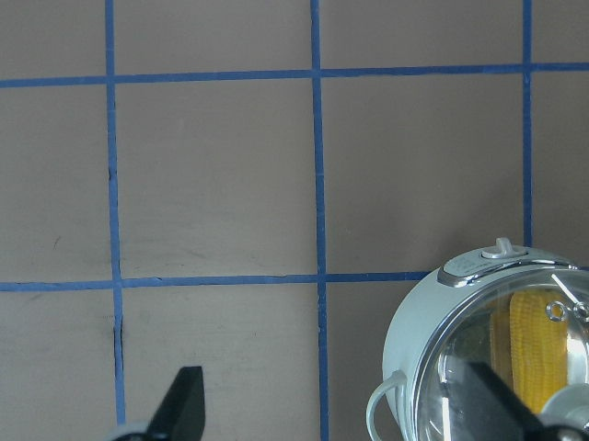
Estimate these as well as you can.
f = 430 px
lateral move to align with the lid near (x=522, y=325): 20.6 cm right
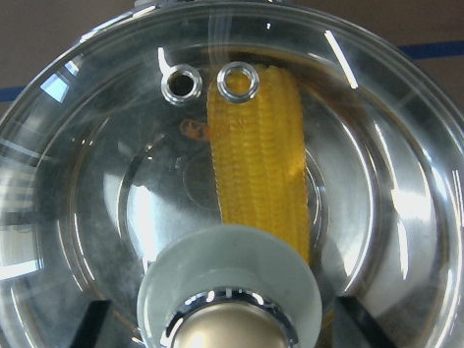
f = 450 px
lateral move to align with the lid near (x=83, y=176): 6.9 cm left
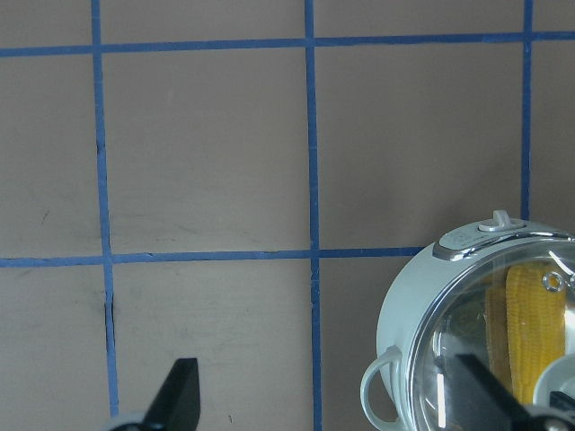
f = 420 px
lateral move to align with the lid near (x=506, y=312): 20.1 cm right
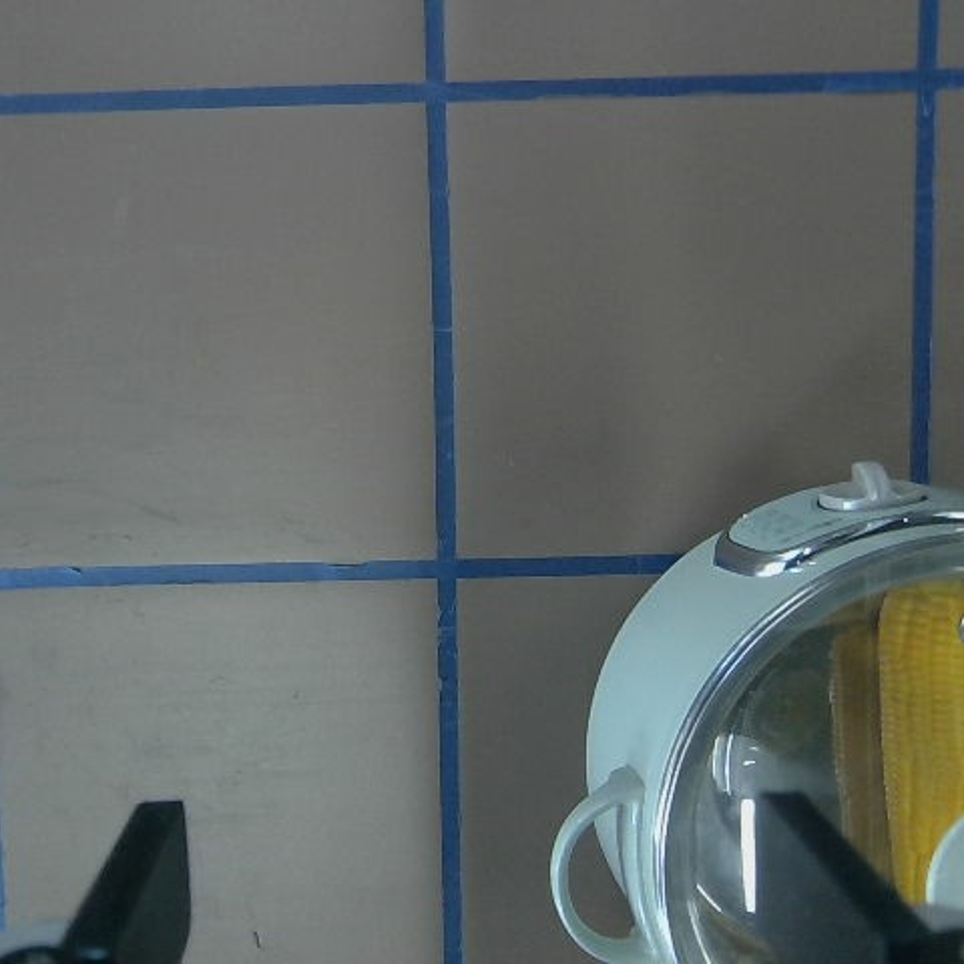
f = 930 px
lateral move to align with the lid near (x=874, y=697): 20.0 cm right
